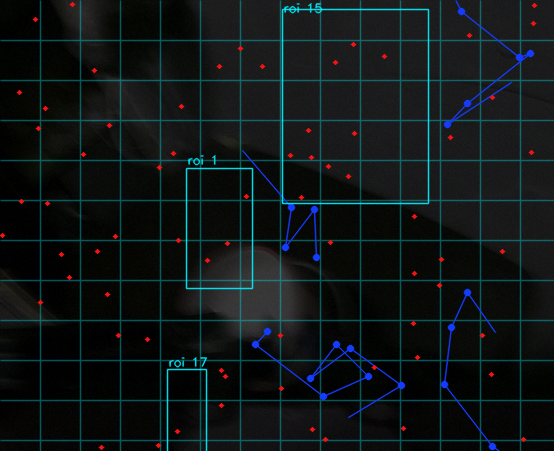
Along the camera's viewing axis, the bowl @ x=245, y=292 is 18.8 centimeters out.
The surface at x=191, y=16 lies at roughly 38.7 centimeters from the camera.
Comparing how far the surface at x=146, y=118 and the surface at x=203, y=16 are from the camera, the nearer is the surface at x=203, y=16.
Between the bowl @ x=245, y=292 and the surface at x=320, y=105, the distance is 23.5 centimeters.
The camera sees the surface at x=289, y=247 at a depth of 32.2 centimeters.
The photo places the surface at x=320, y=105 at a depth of 31.9 centimeters.
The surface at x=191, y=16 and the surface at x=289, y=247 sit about 41.3 centimeters from each other.
